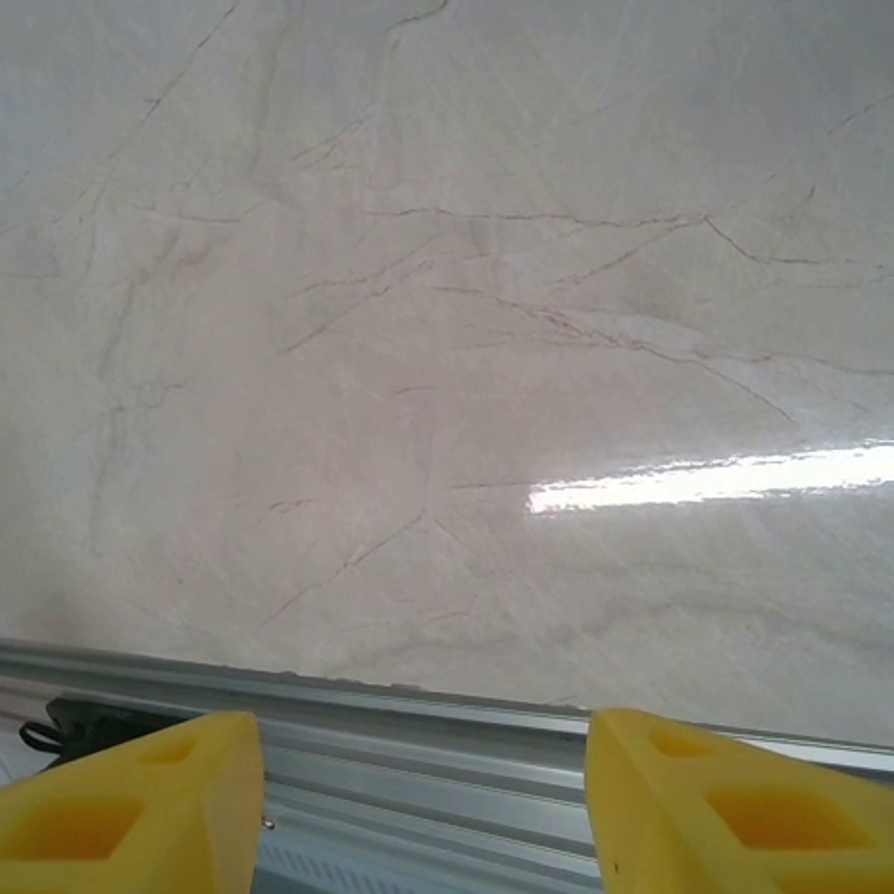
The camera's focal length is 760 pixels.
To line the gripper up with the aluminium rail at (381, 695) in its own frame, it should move 0.015 m to the left and 0.176 m down.
